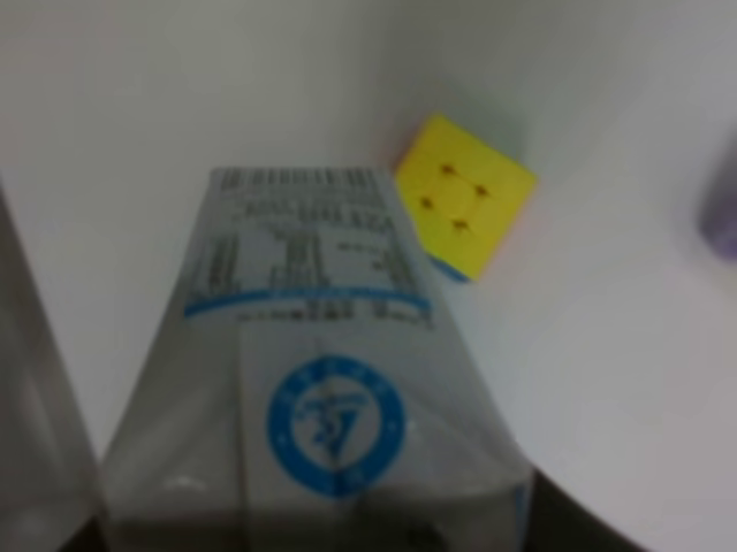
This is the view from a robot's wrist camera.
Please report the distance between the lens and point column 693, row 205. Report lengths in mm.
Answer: 364 mm
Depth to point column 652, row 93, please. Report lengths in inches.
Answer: 14.4 in
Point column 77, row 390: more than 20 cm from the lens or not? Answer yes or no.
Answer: yes
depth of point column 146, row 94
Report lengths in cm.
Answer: 37.6 cm
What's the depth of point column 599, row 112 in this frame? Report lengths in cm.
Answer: 36.7 cm
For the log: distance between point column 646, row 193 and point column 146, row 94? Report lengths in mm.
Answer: 266 mm
